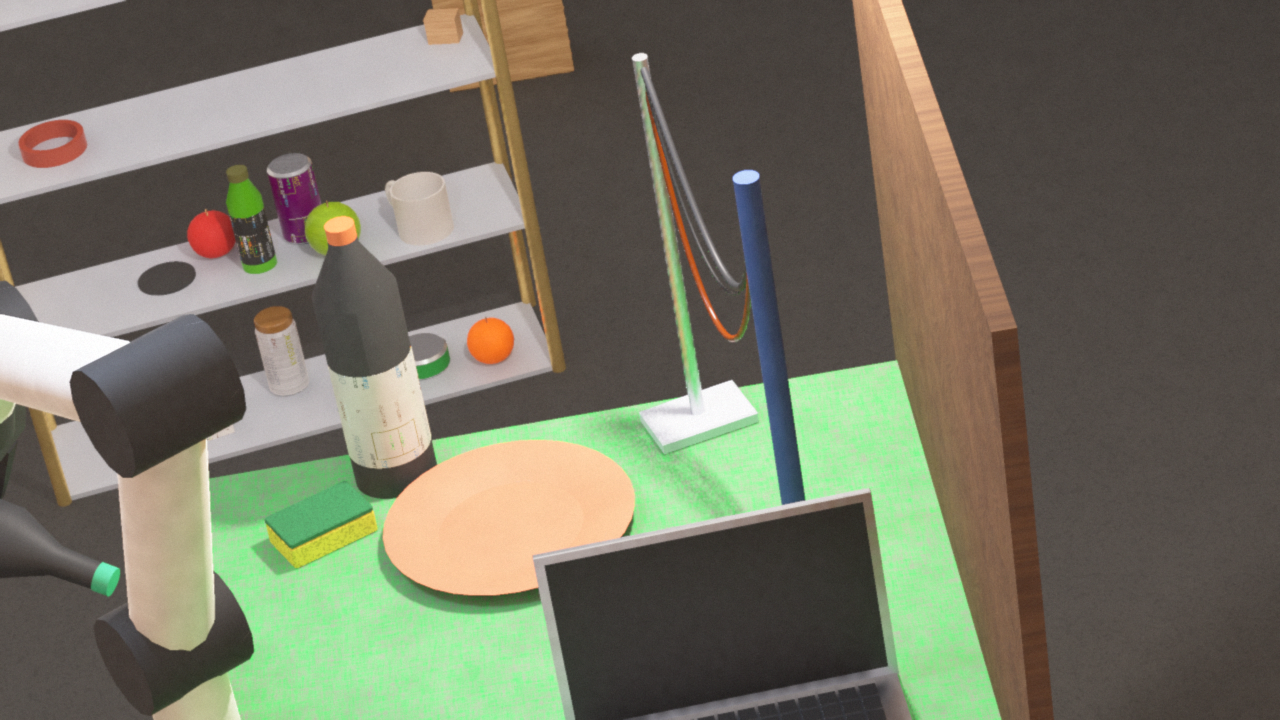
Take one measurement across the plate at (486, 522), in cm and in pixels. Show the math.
Real size ~ 25.8 cm
Edge pixels: (385, 548), (631, 486)
Size in pixels = sqrt((631 - 385)**2 + (548 - 486)**2) = 254 px
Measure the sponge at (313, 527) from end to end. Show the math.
Real size ~ 10.4 cm
Edge pixels: (275, 545), (368, 502)
Size in pixels = sqrt((368 - 275)**2 + (545 - 502)**2) = 102 px
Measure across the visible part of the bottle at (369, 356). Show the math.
Real size ~ 8.5 cm
Edge pixels: (328, 366), (410, 347)
Size in pixels = sqrt((410 - 328)**2 + (366 - 347)**2) = 84 px
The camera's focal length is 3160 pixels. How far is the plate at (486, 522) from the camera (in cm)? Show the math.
Distance = focal length * real size / size in pixels = 3160 * 25.8 / 254 = 321.0 cm
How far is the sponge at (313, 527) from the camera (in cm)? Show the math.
Distance = focal length * real size / size in pixels = 3160 * 10.4 / 102 = 322.2 cm
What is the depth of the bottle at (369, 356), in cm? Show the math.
Distance = focal length * real size / size in pixels = 3160 * 8.5 / 84 = 319.8 cm
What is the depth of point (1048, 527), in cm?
426.5
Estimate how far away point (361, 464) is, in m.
3.29
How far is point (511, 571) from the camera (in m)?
3.16
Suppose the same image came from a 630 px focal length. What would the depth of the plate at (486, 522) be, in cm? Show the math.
Distance = focal length * real size / size in pixels = 630 * 25.8 / 254 = 64.0 cm
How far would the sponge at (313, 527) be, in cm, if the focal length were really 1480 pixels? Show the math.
Distance = focal length * real size / size in pixels = 1480 * 10.4 / 102 = 150.9 cm
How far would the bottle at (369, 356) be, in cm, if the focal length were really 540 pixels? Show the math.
Distance = focal length * real size / size in pixels = 540 * 8.5 / 84 = 54.6 cm
